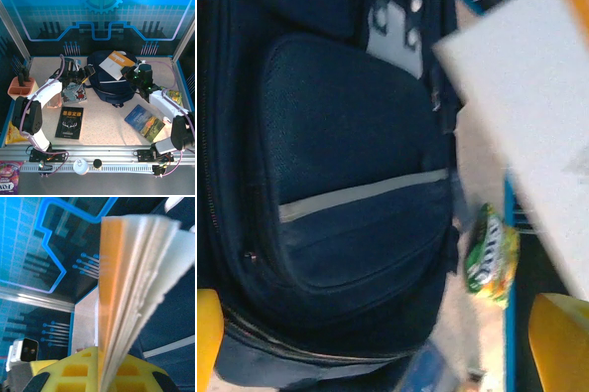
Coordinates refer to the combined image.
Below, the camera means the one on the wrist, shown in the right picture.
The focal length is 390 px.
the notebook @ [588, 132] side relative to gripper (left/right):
right
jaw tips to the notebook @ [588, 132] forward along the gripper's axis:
3.8 inches
